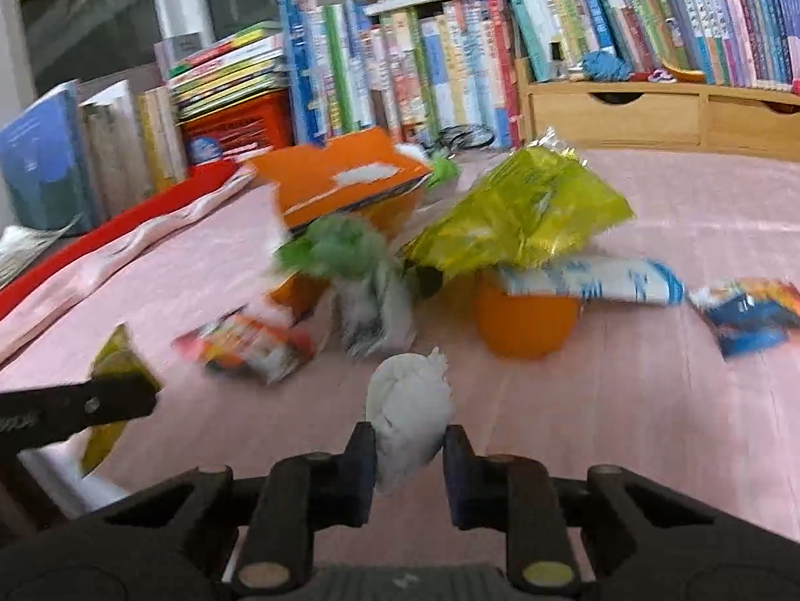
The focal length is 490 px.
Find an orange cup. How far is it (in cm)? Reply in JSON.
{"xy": [525, 320], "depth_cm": 22.4}
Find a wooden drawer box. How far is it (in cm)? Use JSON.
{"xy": [669, 116], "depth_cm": 54.2}
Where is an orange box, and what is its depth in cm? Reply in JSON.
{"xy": [341, 182], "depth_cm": 26.8}
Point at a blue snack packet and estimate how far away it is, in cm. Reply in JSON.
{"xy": [761, 309], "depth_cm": 20.3}
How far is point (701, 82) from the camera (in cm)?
51.4
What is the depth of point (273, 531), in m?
0.066
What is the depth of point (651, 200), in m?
0.390
